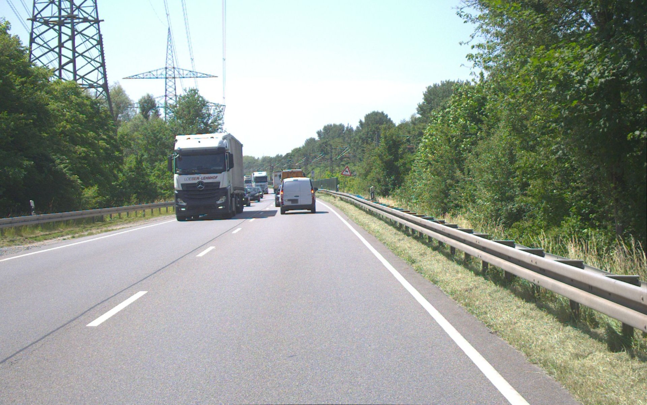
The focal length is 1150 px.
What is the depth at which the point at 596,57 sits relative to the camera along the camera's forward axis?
19.0 m

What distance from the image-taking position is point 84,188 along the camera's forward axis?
205 feet

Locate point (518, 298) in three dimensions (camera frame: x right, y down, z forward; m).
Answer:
(2.40, 1.22, 14.11)

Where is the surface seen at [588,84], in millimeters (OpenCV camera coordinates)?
(4328, -1823, 18721)

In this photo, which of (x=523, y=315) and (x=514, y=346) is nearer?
(x=514, y=346)

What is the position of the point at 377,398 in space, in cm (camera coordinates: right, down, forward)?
(40, 142, 825)

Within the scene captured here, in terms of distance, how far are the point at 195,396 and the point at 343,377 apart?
1.29m

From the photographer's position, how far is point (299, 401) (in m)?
8.09

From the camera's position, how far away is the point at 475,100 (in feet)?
135

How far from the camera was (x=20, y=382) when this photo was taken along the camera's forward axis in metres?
8.78

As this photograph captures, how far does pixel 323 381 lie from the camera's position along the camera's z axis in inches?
354

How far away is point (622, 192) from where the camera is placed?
24794mm

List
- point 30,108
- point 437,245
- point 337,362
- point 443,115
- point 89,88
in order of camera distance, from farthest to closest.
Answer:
point 89,88
point 30,108
point 443,115
point 437,245
point 337,362

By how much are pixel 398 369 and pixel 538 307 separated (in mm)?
3876

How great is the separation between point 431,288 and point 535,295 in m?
2.77

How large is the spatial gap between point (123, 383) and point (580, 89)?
11910mm

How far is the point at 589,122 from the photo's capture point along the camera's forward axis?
65.2 feet

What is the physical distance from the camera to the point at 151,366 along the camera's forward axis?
952 centimetres

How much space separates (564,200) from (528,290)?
11759 mm

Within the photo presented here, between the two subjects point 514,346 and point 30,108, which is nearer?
point 514,346

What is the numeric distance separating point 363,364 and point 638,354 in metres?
2.25

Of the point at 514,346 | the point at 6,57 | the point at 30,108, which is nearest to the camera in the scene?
the point at 514,346

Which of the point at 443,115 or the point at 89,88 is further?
the point at 89,88
